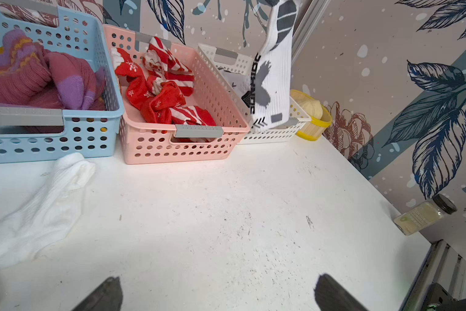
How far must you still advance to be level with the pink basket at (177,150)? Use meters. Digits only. 0.248
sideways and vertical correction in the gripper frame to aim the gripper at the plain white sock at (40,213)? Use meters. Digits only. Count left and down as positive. 0.181, 0.048
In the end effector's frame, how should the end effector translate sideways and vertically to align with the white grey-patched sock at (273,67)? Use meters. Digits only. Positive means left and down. -0.097, -0.071
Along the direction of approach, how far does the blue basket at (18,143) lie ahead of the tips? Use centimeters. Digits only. 15.9
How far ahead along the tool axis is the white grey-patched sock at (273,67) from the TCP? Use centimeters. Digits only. 31.8
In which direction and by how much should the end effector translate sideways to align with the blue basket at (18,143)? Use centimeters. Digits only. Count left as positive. 22.5
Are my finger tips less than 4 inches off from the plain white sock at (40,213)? nope
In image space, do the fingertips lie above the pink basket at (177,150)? nope
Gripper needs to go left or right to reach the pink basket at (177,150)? left
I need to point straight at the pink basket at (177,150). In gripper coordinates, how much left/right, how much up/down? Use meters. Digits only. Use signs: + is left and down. 0.061, 0.040
